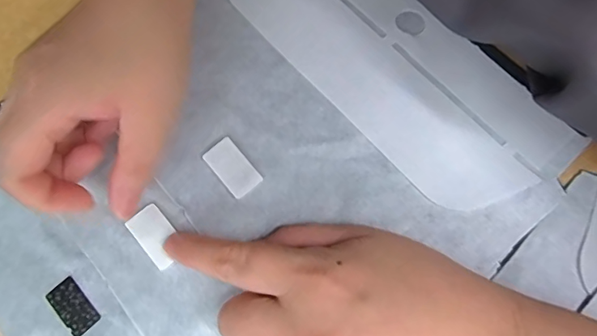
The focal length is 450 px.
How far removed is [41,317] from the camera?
0.741 feet

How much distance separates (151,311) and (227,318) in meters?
0.053

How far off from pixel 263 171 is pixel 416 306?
107 millimetres

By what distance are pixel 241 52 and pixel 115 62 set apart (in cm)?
9.3

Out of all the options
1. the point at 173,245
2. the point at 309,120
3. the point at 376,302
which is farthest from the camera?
the point at 309,120

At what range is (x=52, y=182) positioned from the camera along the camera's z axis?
0.199 m

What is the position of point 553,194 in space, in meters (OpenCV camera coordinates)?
(0.135, 0.014, 0.252)

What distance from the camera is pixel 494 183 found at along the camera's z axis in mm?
251

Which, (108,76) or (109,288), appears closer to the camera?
(108,76)

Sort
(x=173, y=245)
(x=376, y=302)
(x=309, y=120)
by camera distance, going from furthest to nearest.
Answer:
(x=309, y=120), (x=173, y=245), (x=376, y=302)

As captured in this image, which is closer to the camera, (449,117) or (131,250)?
(131,250)

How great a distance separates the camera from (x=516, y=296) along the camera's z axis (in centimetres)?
20.1

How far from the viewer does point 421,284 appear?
191 mm

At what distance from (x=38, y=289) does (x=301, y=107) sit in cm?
17.4

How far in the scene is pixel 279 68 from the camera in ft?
0.872

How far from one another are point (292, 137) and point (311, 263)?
86 millimetres

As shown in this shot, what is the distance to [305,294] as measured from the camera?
187mm

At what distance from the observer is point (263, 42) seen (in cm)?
27.0

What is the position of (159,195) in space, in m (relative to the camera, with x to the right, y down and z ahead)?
(-0.077, 0.015, 0.243)

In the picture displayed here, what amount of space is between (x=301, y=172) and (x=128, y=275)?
10.8 cm

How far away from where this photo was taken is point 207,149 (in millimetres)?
251

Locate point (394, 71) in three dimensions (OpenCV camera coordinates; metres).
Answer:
(0.055, -0.057, 0.268)

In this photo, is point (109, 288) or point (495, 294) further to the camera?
point (109, 288)
